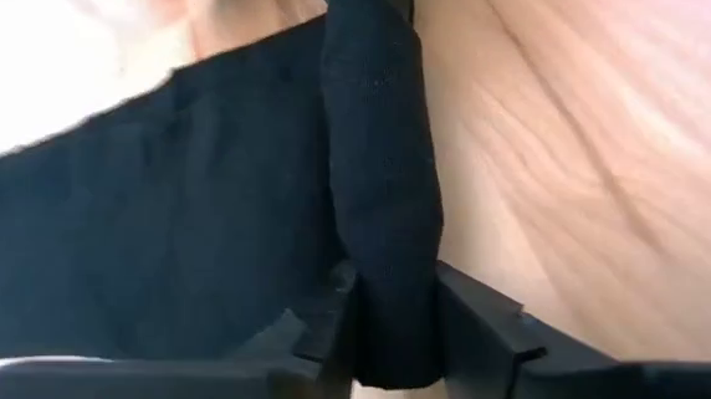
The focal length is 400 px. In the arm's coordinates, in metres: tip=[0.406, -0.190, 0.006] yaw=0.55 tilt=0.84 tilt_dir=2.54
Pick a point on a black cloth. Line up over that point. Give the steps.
Black cloth: pixel (149, 230)
Where the gripper would land: (393, 285)
Error right in the image ~ -0.104 m
Error up in the image ~ 0.032 m
Image right, in the arm's axes = (cos(yaw), sin(yaw)) = (cos(0.55), sin(0.55)) = (0.853, 0.523)
Image up, in the arm's axes = (-sin(yaw), cos(yaw)) = (-0.523, 0.853)
Move = error right * image right + error up * image up = -0.104 * (0.853, 0.523) + 0.032 * (-0.523, 0.853) = (-0.105, -0.027) m
Goal = tip + move = (0.406, -0.190) + (-0.105, -0.027) = (0.301, -0.217) m
Distance to move = sqrt((-0.105)**2 + (-0.027)**2) = 0.108 m
Lined up before moving (within 0.02 m)? 0.108 >= 0.02, so no
